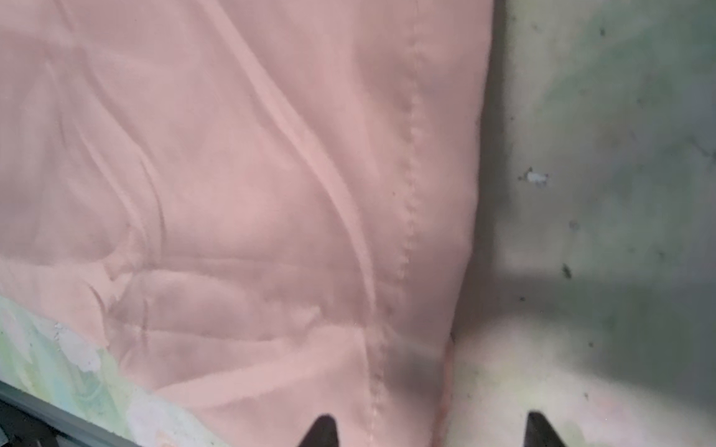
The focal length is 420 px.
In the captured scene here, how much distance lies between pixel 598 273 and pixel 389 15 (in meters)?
0.074

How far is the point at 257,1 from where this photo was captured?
10.8 centimetres

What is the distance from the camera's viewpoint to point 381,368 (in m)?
0.134

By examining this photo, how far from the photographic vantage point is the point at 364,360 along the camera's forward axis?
137 mm

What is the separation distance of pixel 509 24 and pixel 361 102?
0.126ft

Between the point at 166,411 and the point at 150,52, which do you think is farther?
the point at 166,411

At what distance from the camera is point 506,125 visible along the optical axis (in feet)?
0.305

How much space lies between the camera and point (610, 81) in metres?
0.078

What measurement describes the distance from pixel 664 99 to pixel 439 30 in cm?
4.9

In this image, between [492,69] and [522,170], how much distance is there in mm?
23

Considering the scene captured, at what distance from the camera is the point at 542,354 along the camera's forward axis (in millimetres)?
108

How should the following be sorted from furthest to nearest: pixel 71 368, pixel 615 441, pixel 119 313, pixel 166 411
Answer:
1. pixel 71 368
2. pixel 166 411
3. pixel 119 313
4. pixel 615 441

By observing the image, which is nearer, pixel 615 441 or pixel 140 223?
pixel 615 441

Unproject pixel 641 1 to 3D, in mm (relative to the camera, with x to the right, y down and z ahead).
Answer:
(54, -40, 71)

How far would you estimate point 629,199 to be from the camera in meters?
0.084

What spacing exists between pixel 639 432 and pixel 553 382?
23 mm

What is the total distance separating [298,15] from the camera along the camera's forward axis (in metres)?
0.103

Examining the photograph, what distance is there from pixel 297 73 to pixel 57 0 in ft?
0.337

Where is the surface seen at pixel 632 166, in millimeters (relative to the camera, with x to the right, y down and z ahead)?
(59, -11, 81)

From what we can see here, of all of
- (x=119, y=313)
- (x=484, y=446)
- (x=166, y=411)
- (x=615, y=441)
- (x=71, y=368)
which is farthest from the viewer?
(x=71, y=368)

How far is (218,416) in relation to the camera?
19.5 cm

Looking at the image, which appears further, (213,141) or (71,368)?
(71,368)

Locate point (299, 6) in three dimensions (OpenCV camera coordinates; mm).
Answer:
(-13, -49, 102)
